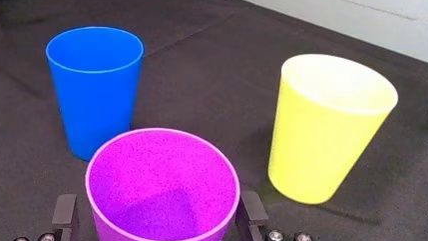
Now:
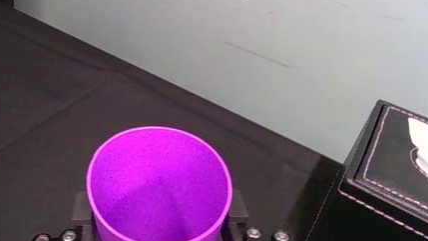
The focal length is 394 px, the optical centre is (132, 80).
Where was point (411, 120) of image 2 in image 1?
out of view
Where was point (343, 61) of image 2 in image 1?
out of view
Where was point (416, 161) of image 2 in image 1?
out of view
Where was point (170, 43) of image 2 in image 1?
[281, 6]
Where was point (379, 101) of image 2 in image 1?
out of view
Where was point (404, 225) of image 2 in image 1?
out of view
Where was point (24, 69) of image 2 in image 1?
[159, 4]
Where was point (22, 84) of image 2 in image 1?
[160, 14]
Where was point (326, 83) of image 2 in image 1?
out of view
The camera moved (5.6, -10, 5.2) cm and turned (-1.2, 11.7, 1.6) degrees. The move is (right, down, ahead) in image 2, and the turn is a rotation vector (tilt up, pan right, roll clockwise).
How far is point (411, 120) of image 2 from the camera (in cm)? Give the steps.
Match in image 1: out of view, so can't triangulate
Estimated depth ≈ 26.9 cm
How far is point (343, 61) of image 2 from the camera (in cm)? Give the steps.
Match in image 1: out of view, so can't triangulate
Estimated depth ≈ 60.1 cm
